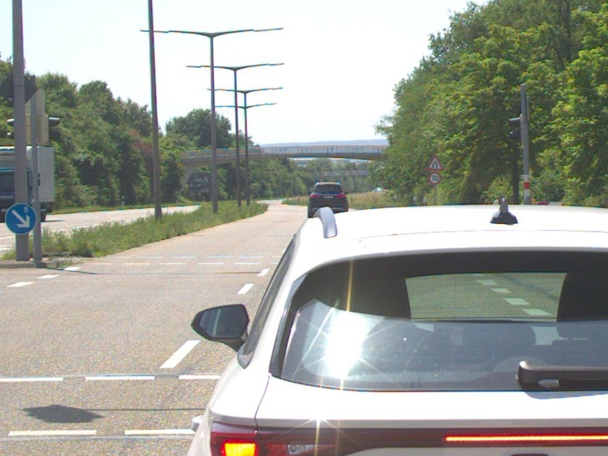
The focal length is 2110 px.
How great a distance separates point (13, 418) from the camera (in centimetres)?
1385

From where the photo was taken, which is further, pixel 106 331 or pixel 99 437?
pixel 106 331

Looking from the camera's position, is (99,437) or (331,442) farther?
(99,437)

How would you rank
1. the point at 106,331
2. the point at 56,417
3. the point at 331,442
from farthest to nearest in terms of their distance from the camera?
the point at 106,331, the point at 56,417, the point at 331,442

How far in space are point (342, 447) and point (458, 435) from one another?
26cm

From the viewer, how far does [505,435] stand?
477 centimetres

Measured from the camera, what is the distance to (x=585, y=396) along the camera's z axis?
483 centimetres

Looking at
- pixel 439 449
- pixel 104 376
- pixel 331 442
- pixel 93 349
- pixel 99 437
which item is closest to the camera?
pixel 439 449

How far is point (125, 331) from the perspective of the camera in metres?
21.9

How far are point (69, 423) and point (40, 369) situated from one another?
399 centimetres

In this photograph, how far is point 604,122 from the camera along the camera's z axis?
63641mm

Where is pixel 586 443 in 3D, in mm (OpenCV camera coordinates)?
(635, 482, 4745)

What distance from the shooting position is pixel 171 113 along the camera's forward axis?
70166mm

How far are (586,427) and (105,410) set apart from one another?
32.2 ft

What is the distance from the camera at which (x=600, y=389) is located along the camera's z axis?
4.83m

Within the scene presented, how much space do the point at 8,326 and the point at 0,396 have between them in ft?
25.1

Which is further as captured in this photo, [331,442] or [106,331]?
[106,331]

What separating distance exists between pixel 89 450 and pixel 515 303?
730 centimetres

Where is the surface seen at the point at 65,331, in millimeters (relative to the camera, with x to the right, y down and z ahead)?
(-2444, 1050, 21780)

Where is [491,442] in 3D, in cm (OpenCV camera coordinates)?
(42, 48, 474)

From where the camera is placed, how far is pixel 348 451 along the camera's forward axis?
15.8ft

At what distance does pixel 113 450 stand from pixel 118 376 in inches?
182

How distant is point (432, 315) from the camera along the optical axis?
489cm
